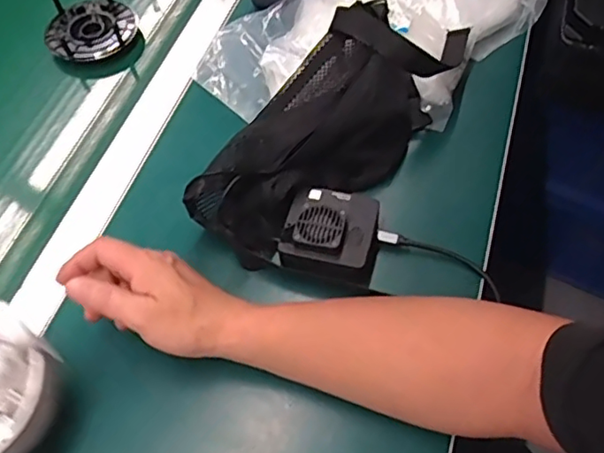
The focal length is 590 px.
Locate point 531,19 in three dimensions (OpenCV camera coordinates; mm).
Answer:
(255, -229, 641)

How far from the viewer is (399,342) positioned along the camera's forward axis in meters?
0.410

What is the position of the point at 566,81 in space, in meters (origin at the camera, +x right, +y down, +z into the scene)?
(0.352, -0.192, 0.768)

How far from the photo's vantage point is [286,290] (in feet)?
1.717

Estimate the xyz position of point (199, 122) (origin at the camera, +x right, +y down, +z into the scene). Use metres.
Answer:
(-0.105, -0.106, 0.610)

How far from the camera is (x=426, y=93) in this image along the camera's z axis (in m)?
0.596

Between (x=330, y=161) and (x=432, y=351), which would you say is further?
(x=330, y=161)

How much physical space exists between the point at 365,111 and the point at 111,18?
33.7 cm

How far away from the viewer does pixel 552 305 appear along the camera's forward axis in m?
1.301

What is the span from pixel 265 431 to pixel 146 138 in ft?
1.044

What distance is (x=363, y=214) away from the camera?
0.510 metres

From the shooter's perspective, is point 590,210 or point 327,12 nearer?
point 327,12

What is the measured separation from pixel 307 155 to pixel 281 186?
3.5 cm

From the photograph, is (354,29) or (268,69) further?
(268,69)

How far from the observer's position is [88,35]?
666 mm

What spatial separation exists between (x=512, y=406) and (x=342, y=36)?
34.7cm

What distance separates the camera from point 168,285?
1.420 feet

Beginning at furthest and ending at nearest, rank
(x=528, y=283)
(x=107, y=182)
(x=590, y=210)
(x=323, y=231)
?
(x=528, y=283) > (x=590, y=210) > (x=107, y=182) > (x=323, y=231)

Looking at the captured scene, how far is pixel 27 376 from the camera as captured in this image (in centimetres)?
39.7

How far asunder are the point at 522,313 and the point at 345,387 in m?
0.138

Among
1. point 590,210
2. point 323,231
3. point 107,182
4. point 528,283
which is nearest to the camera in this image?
point 323,231

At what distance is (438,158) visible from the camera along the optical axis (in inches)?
23.50

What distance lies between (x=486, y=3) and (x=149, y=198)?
1.354ft
